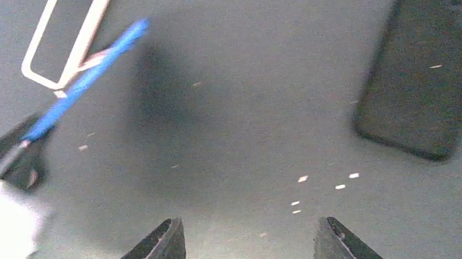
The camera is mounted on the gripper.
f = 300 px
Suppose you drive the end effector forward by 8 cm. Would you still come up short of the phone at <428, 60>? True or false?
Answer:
true
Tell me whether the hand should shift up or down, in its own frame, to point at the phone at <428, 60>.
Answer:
up
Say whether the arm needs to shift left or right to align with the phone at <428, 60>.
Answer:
right
